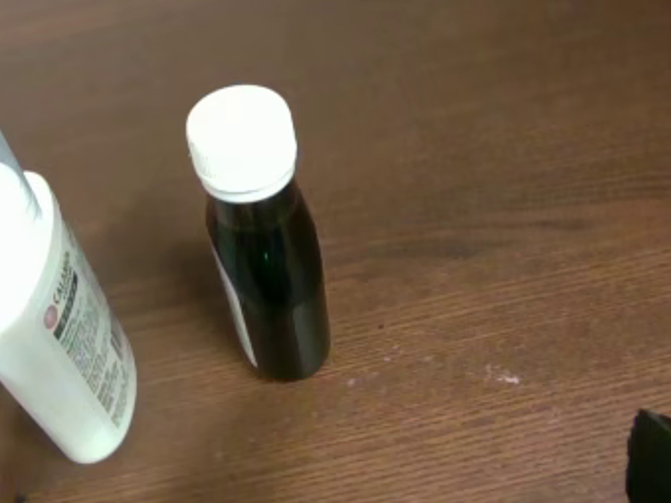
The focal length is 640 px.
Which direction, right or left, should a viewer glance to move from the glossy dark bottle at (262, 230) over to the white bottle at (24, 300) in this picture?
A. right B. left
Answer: B
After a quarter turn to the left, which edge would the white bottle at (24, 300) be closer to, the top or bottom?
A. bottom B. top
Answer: A
